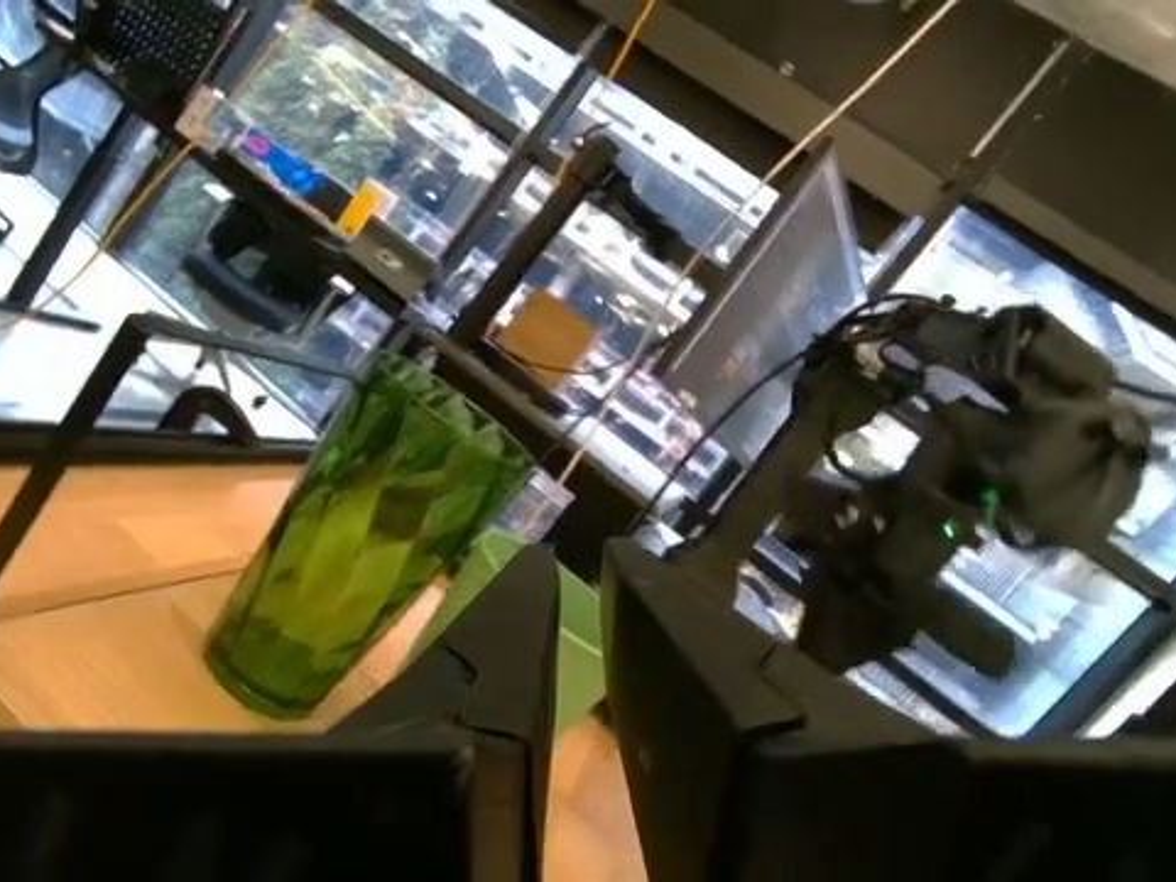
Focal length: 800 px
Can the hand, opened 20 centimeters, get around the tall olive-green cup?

Yes

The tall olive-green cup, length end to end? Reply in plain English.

Approximately 17.5 centimeters.

